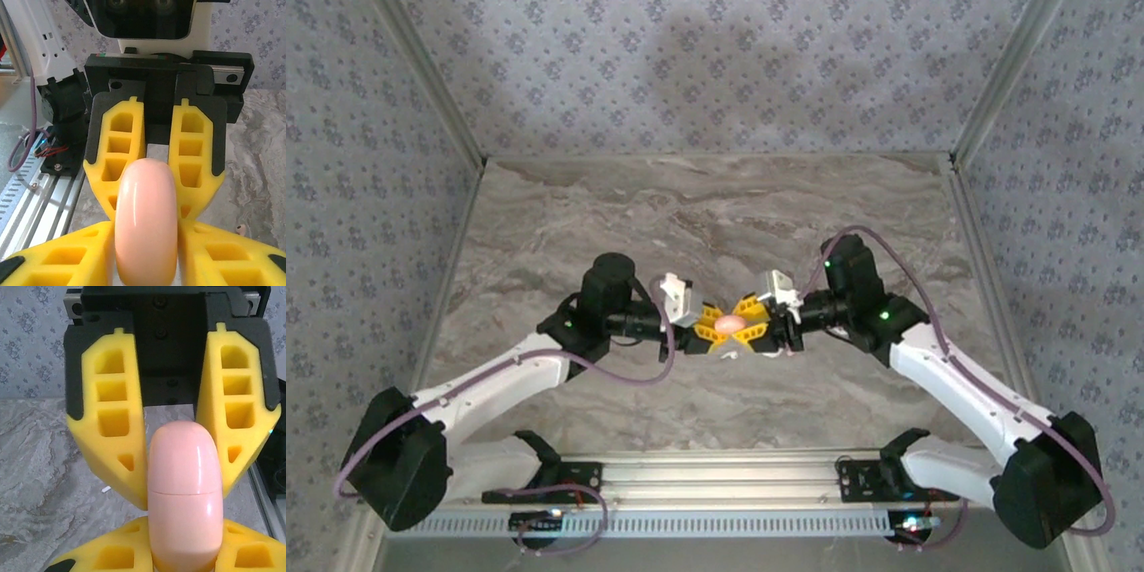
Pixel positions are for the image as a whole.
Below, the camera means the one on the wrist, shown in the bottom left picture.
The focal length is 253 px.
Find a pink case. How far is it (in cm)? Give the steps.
Position in the image: (184, 498)
Edges: (148, 500), (222, 500)
Size in pixels = 222 - 148 = 74 px
Real size: about 1.9 cm
Depth = focal length * real size / size in pixels = 253 * 1.9 / 74 = 6.5 cm
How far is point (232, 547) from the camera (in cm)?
6.7
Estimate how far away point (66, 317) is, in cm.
59.4
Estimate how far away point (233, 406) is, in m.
0.09
